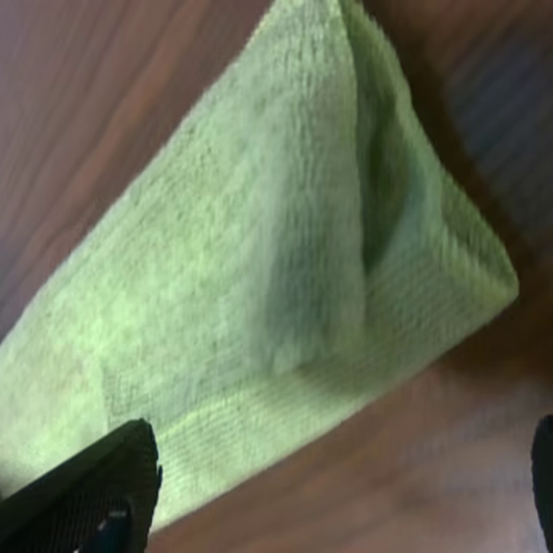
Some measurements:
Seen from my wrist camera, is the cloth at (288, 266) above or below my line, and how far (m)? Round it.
Up by 0.02 m.
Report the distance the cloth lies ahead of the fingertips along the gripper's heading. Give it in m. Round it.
0.04 m.
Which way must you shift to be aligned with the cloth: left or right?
Left.
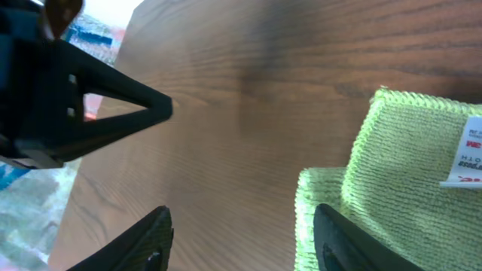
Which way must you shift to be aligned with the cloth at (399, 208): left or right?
Right.
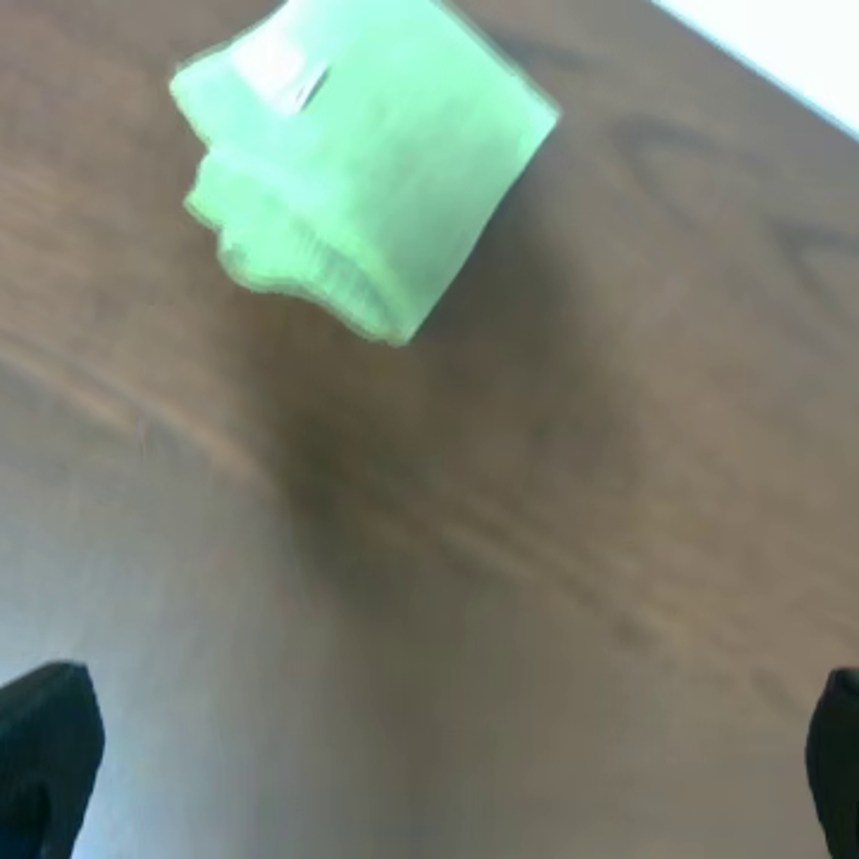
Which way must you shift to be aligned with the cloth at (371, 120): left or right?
Left.
